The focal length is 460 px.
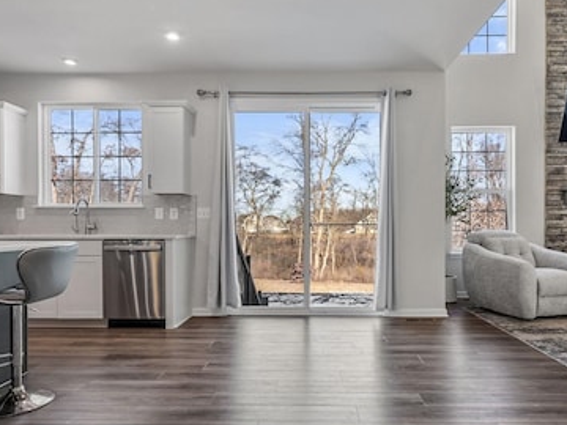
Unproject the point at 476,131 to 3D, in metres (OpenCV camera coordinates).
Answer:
(2.74, -1.15, 6.45)

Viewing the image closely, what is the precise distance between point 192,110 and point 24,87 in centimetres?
195

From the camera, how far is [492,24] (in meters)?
6.52

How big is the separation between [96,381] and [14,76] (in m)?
3.98

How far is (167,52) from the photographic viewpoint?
4.76 meters

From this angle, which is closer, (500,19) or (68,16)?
(68,16)

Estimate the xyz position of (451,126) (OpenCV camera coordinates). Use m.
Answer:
(2.36, -1.20, 6.40)

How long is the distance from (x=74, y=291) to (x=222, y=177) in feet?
6.27

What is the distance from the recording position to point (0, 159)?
198 inches

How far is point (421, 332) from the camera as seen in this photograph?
4273mm

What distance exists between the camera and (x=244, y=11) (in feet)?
12.7

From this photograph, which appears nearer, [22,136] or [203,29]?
[203,29]

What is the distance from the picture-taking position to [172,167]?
5.01m

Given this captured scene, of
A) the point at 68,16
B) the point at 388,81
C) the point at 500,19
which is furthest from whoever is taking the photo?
the point at 500,19

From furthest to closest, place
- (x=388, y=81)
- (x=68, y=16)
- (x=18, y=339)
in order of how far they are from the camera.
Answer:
(x=388, y=81)
(x=68, y=16)
(x=18, y=339)

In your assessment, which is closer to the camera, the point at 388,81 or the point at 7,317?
the point at 7,317

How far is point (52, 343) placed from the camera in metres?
4.07

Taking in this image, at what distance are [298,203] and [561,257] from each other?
3.22 metres

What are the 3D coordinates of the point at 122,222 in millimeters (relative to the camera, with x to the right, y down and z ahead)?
(-1814, 122, 5313)

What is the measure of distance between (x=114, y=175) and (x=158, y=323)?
181 cm

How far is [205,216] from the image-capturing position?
5296 mm

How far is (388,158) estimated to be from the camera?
5.04 meters

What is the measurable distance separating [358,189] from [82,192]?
3.14m
